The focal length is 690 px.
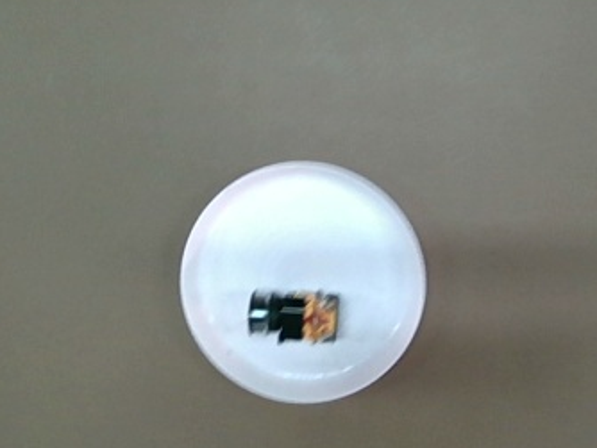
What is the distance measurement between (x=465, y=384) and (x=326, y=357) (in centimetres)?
11.0

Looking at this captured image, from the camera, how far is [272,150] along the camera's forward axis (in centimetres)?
52.9

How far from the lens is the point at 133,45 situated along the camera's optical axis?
536mm

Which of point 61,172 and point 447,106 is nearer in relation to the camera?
point 447,106

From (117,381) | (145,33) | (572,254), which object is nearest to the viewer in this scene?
(572,254)

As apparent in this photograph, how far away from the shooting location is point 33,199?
56.2 cm

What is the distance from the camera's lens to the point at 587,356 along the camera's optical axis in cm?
50.7

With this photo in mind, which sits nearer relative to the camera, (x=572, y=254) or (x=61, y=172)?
(x=572, y=254)

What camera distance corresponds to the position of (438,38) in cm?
50.1

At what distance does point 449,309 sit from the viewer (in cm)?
52.1

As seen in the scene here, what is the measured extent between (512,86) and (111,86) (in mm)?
300

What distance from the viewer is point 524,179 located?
1.645 feet

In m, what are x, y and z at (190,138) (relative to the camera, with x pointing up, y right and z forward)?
(0.065, -0.080, 0.538)

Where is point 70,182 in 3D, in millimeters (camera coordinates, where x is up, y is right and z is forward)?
(31, -174, 556)

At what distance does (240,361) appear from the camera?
54.3 cm

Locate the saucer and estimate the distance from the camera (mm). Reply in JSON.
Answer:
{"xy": [302, 220], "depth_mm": 525}

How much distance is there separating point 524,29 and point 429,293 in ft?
0.682

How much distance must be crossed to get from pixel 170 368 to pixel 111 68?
0.775ft
